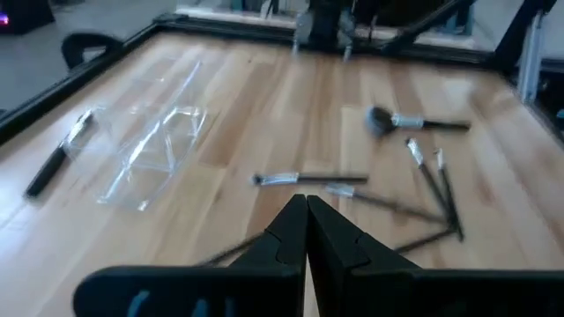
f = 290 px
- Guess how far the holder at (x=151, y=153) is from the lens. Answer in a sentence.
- The holder at (x=151, y=153) lies at roughly 35 cm from the camera.
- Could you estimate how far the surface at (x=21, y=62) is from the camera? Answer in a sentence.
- The surface at (x=21, y=62) lies at roughly 212 cm from the camera.
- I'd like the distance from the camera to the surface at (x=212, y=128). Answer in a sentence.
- The camera's distance to the surface at (x=212, y=128) comes out to 39 cm.
